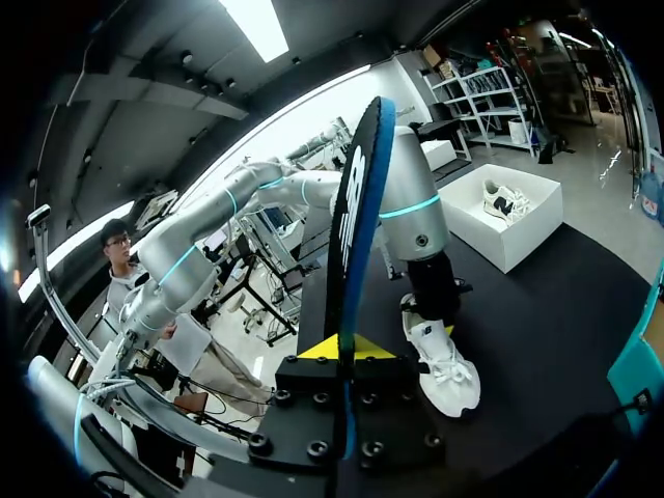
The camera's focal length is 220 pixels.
am i right that the spot at pixel x=288, y=308 is further from camera than the spot at pixel x=520, y=343
A) No
B) Yes
Answer: B
How far is the spot at pixel x=323, y=210 from me, looking through this camera?
A) 1.96m
B) 1.36m
C) 0.95m
D) 2.82m
Answer: A
Please determine how far apart the spot at pixel x=223, y=171 and the spot at pixel x=288, y=308 are.
A) 1.28m
B) 3.87m
C) 1.85m
D) 2.67m
Answer: B
the depth at the spot at pixel x=256, y=336?
A) 2.39m
B) 1.40m
Answer: A
how much deeper in the frame is the spot at pixel x=223, y=171 than the spot at pixel x=341, y=84
A) 0.58m
B) 2.33m
C) 1.17m
Answer: A
Estimate the camera's range to the spot at pixel x=514, y=128.
A) 2.10m
B) 3.16m
C) 1.40m
Answer: A
